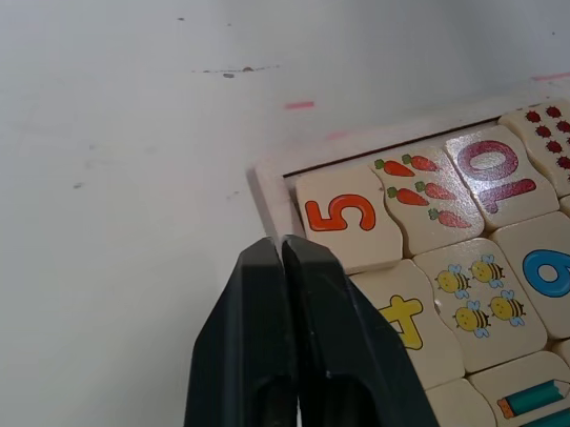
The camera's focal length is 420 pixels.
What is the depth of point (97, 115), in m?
0.157
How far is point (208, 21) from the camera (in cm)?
17.8
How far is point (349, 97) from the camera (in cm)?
16.0
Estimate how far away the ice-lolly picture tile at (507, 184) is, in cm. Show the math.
Real size ≈ 3.5 cm
Opposite edges: (479, 131), (525, 218)
Apparent size = sqrt((525 - 479)^2 + (218 - 131)^2) = 98 px
Distance from the camera = focal length * real size / apparent size = 420 * 3.5 / 98 = 15.0 cm
